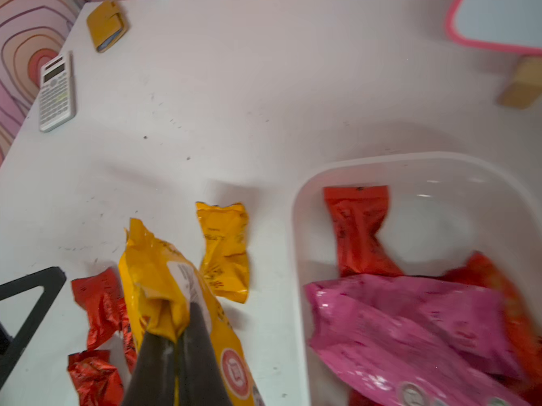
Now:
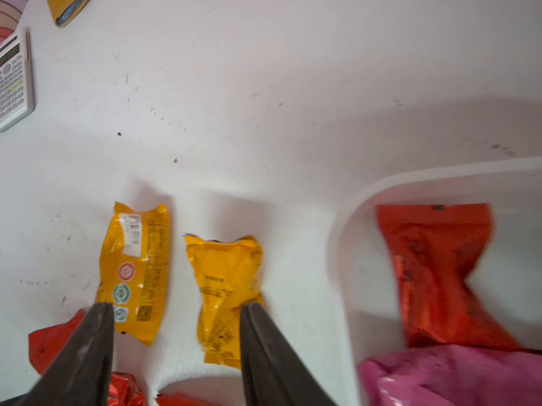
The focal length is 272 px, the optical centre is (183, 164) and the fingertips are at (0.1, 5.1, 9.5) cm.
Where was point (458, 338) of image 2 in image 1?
[368, 269]
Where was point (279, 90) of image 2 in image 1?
[266, 111]
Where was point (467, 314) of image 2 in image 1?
[372, 254]
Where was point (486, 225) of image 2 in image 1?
[385, 198]
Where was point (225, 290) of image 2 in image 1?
[220, 236]
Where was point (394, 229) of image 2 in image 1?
[333, 202]
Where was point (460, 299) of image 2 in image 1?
[369, 245]
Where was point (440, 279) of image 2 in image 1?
[358, 232]
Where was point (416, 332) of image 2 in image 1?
[345, 269]
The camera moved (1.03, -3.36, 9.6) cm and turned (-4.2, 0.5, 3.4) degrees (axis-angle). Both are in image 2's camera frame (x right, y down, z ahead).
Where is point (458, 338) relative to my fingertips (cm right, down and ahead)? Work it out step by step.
Match in image 1: (368, 269)
Lens distortion: small
Corrected for the turn = (368, 269) rotated by (4.2, -0.5, -3.4) degrees = (365, 236)
Disparity in y = 236 - 338 = -102 px
Pixels from centre = 236 - 164 = 72 px
Depth = (focal length × move down - pixels from centre × move ahead) / disparity = (272 × (-3.36) - 72 × 9.6) / (-102) = (-913.92 - 691.2) / (-102) = -1605.12 / (-102) = 15.7 cm
Right of the camera ≈ 16.0 cm
Down from the camera ≈ 9.4 cm
Offset = (right, down, depth) - fingertips = (16.0, 9.4, 15.7) - (0.1, 5.1, 9.5) = (15.9, 4.3, 6.2) cm
Between the fingers? no
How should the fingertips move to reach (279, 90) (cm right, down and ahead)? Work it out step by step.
Match in image 1: (266, 111)
Lens distortion: small
Corrected for the turn = (266, 111) rotated by (4.2, -0.5, -3.4) degrees = (261, 85)
Disparity in x = 261 - 279 = -18 px
Pixels from centre = 261 - 183 = 78 px
Depth = (focal length × move right - pixels from centre × move ahead) / disparity = (272 × 1.03 - 78 × 9.6) / (-18) = (280.16 - 748.8) / (-18) = -468.64 / (-18) = 26.0 cm
Right of the camera ≈ 9.2 cm
Down from the camera ≈ -6.7 cm
Offset = (right, down, depth) - fingertips = (9.2, -6.7, 26.0) - (0.1, 5.1, 9.5) = (9.1, -11.8, 16.5) cm
Between the fingers? no
